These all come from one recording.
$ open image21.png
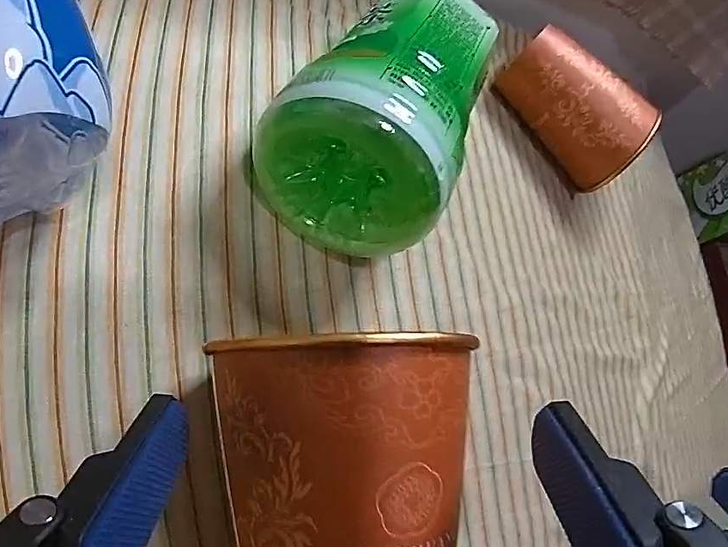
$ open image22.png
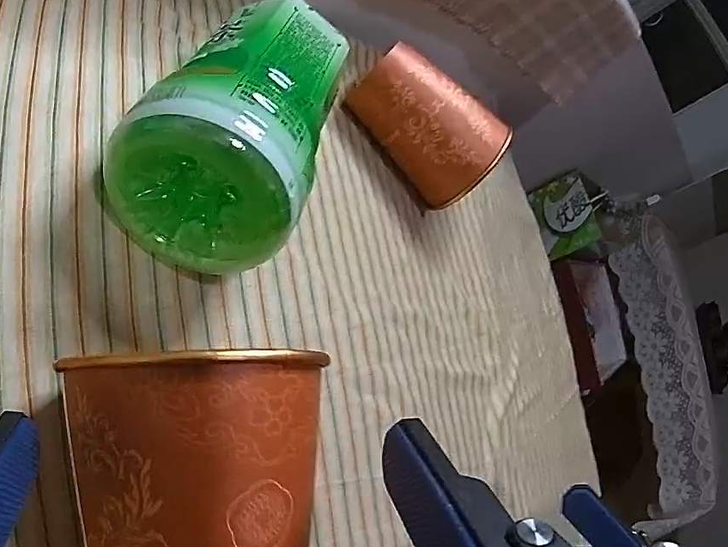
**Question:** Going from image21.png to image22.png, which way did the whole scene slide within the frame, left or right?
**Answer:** Left.

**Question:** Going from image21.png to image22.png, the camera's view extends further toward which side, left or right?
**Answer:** Right.

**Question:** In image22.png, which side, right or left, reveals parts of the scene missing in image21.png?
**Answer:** Right.

